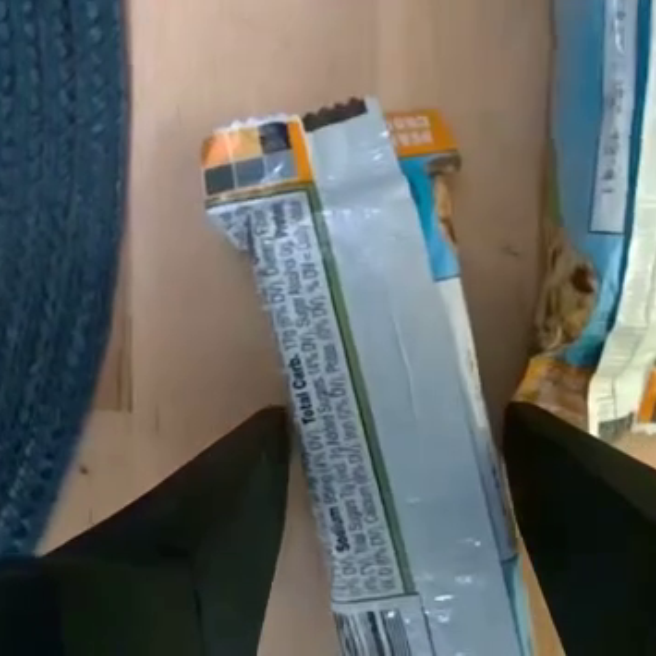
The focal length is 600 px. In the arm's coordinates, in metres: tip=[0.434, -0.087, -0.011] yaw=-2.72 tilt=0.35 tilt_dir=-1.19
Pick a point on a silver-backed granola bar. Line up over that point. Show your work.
Silver-backed granola bar: at (368, 361)
Spot straight below the gripper: (398, 425)
Offset right in the image ~ -0.007 m
Offset up in the image ~ 0.014 m
Image right, in the arm's axes = (cos(yaw), sin(yaw)) = (cos(-2.72), sin(-2.72)) = (-0.912, -0.409)
Image up, in the arm's axes = (-sin(yaw), cos(yaw)) = (0.409, -0.912)
Move = offset right * image right + offset up * image up = -0.007 * (-0.912, -0.409) + 0.014 * (0.409, -0.912) = (0.012, -0.010) m
New position = tip + move = (0.434, -0.087) + (0.012, -0.010) = (0.446, -0.097) m
Distance to move = sqrt(0.012**2 + (-0.010)**2) = 0.016 m
Already lined up (within 0.02 m)? 0.016 < 0.02, so yes
